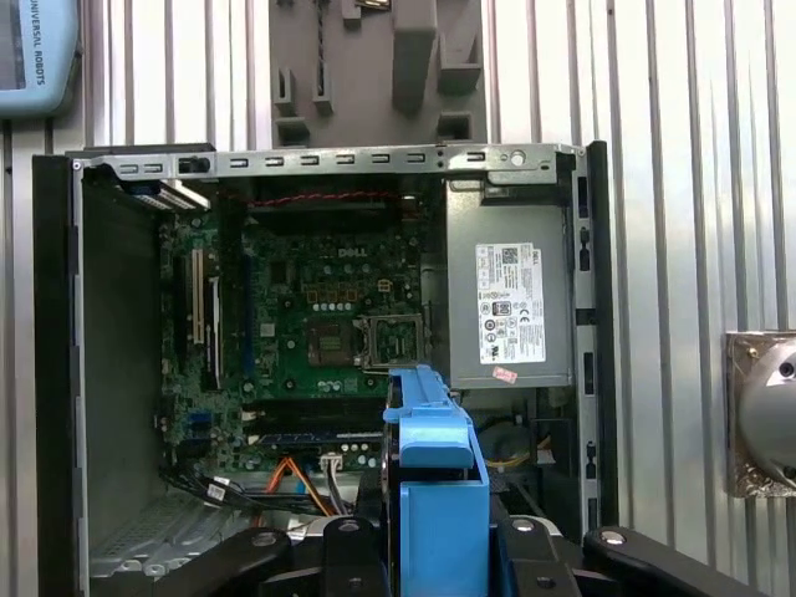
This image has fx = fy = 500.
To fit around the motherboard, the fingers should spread 24.4 centimeters.
